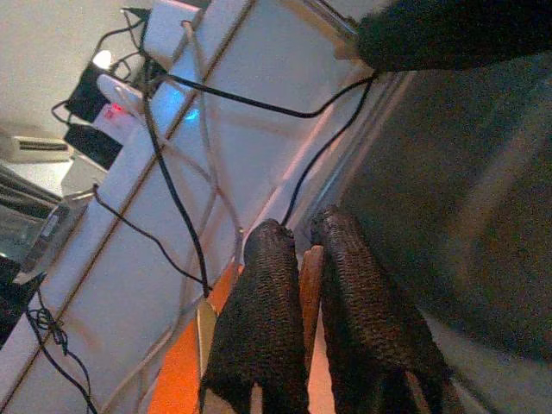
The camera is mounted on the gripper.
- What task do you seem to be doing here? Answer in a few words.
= Unclear; no obvious task visible
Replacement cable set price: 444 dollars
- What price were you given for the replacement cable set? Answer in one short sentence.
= The replacement cable set costs 444 dollars.
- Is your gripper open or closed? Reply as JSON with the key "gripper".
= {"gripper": "closed"}
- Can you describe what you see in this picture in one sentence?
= Two dark, textured fingers point into a tilted view of a pale surface with loose cables running across it, next to a large dark grey area.
- Which sits closer to the camera, the point near x=310, y=281 or pixel x=108, y=126, in this frame?
= point near x=310, y=281
